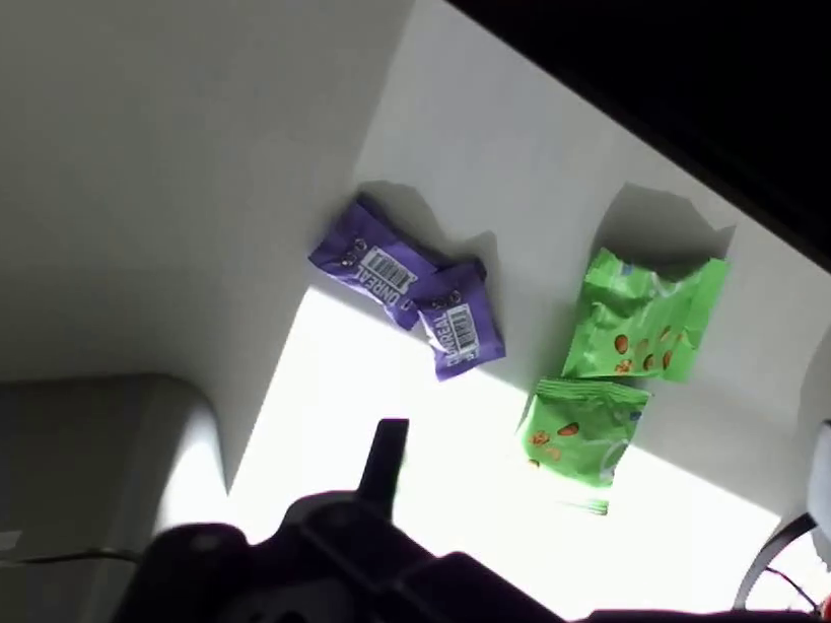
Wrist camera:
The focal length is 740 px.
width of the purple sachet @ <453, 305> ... 4 cm
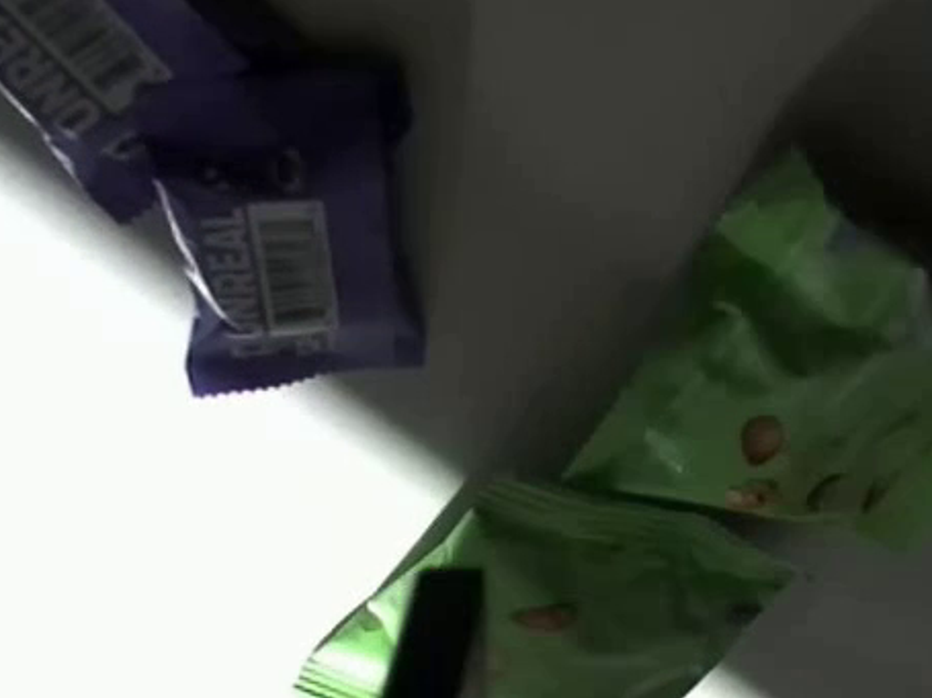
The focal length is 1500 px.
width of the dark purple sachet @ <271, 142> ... 4 cm
